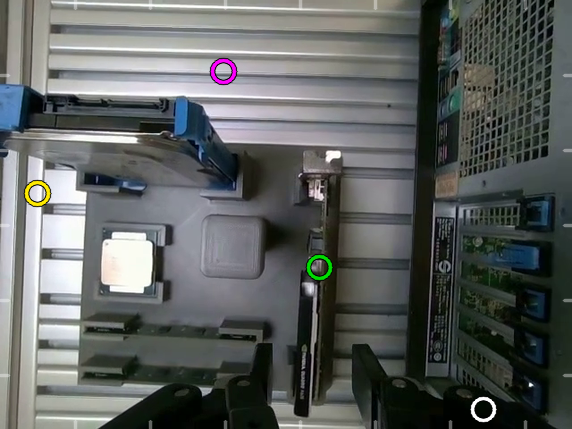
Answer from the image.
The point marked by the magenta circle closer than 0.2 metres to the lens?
no
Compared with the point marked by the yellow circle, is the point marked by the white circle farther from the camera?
no
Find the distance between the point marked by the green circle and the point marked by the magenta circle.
~0.197 metres
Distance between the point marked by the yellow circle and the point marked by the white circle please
~0.356 metres
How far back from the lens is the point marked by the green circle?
~0.228 metres
